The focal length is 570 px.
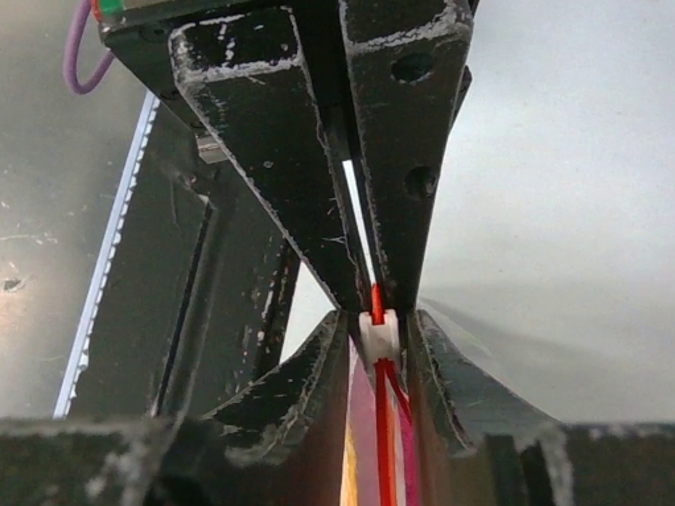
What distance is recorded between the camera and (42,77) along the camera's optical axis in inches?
18.01

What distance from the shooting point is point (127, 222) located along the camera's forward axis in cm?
42.2

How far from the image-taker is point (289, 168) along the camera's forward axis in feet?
0.377

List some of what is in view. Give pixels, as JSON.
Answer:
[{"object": "zipper", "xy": [383, 465]}]

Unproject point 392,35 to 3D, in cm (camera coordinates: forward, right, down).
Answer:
(8.9, 0.9, -3.4)

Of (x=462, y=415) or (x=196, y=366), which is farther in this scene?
(x=196, y=366)

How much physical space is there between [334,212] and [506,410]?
0.204 ft

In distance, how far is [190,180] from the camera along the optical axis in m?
0.425

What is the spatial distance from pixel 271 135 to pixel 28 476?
0.080m

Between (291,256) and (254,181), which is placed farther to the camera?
(291,256)

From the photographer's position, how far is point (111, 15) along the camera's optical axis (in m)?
0.094

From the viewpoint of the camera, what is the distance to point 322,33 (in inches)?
3.93

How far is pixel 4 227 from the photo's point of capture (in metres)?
0.430

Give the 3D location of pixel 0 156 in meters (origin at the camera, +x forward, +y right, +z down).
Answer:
(0.444, -0.252, -0.072)

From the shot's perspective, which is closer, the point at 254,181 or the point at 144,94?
the point at 254,181

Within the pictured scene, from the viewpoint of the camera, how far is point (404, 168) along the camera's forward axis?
11.9cm

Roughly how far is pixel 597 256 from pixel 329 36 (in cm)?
35.0

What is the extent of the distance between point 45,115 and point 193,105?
41.2cm
